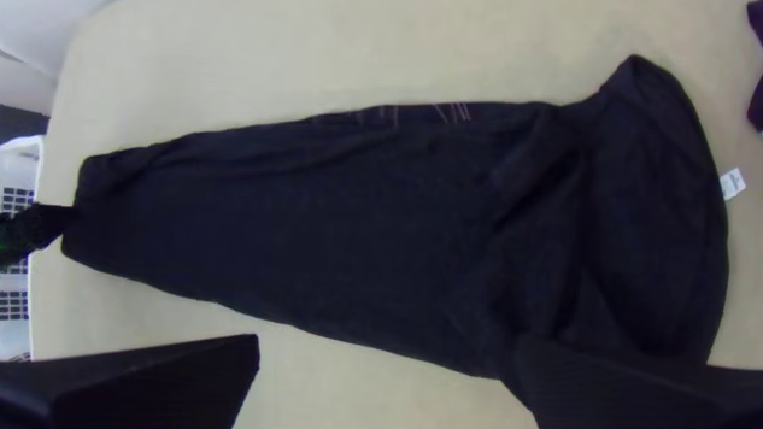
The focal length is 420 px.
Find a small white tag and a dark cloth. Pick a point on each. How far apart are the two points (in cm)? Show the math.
Small white tag: pixel (733, 182), depth ≈ 21.9 cm
Dark cloth: pixel (423, 230), depth ≈ 28.7 cm
Offset in the image plane ≈ 22.6 cm
Depth offset = 28.7 − 21.9 = 6.8 cm
Total distance = √(offset in the image plane² + depth offset²) = √(22.6² + 6.8²) = 23.6 cm
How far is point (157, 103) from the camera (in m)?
0.408
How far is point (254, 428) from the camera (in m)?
0.344
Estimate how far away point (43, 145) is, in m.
0.533
